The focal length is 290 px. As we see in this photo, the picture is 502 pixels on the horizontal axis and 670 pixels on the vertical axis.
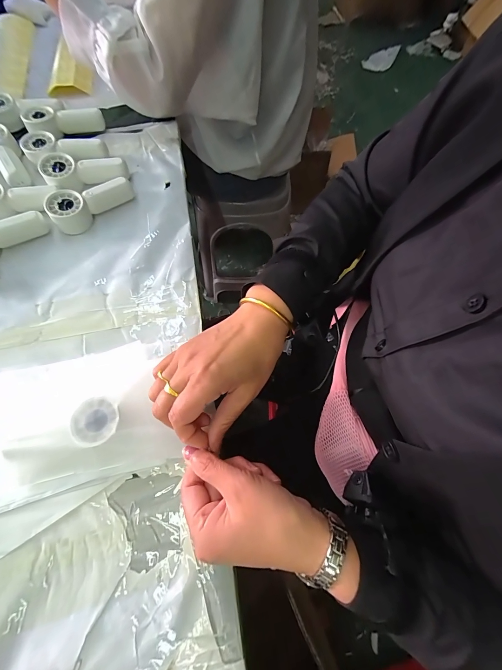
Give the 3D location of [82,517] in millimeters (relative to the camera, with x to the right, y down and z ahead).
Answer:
(-154, 167, 267)

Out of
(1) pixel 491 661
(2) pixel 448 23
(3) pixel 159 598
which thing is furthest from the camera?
(2) pixel 448 23

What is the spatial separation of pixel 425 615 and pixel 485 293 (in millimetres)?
223

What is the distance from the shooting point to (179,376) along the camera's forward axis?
0.815 ft

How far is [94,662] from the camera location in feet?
0.75

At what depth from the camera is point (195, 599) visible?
0.804ft

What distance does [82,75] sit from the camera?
1.722 ft

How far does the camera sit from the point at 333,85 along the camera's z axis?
172.4 cm

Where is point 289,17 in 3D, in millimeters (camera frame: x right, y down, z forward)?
(58, -484, 449)

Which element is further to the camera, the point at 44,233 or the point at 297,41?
the point at 297,41

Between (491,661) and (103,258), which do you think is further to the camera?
(103,258)

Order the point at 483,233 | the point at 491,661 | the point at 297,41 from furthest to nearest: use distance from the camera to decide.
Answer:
the point at 297,41, the point at 491,661, the point at 483,233

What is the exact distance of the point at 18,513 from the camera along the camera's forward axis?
265 millimetres

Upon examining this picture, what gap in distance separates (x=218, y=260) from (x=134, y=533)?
3.686ft

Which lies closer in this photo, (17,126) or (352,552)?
(352,552)

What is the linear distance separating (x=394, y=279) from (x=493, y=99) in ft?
0.37

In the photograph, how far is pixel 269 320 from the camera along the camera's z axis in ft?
0.87

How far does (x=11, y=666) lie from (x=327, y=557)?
25.8 centimetres

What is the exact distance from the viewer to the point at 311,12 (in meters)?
0.48

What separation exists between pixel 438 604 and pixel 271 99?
721 millimetres

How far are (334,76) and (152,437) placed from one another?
227.5 centimetres

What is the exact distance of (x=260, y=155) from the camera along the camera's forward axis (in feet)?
1.98

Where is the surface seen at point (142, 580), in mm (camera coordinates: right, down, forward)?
(-93, 210, 250)
